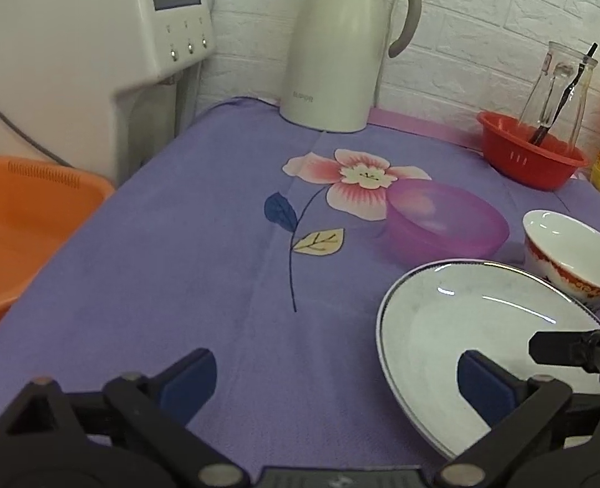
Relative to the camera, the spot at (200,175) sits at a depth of 38.0 cm.
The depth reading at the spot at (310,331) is 23.7 cm.
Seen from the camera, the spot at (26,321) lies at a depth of 20.6 cm.
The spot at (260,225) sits 32.4 cm from the camera.
